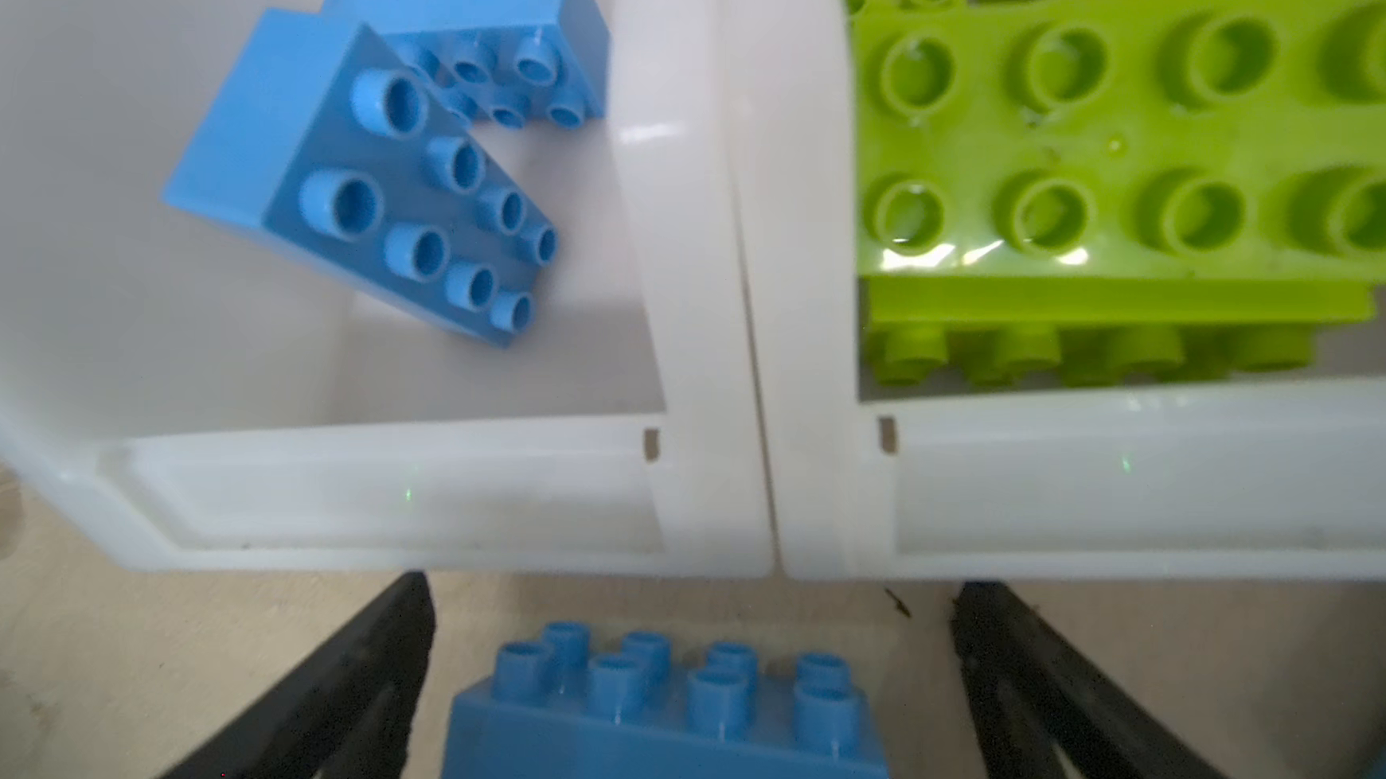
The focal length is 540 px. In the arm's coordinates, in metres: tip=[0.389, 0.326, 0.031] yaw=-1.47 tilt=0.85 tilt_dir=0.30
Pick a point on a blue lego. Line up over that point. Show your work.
Blue lego: pixel (667, 716)
Spot straight below the gripper: (705, 607)
Gap right in the picture ≈ -0.001 m
Gap up in the picture ≈ -0.010 m
Picture right, in the arm's axes = (cos(yaw), sin(yaw)) = (cos(-1.47), sin(-1.47)) = (0.101, -0.995)
Picture up, in the arm's axes = (-sin(yaw), cos(yaw)) = (0.995, 0.101)
Move = gap right * picture right + gap up * picture up = -0.001 * (0.101, -0.995) + (-0.010) * (0.995, 0.101) = (-0.010, 0.000) m
Target = tip + move = (0.389, 0.326) + (-0.010, 0.000) = (0.379, 0.326) m
Distance to move = sqrt((-0.010)^2 + 0.000^2) = 0.010 m
Lined up already (within 0.02 m)? 0.010 < 0.02, so yes
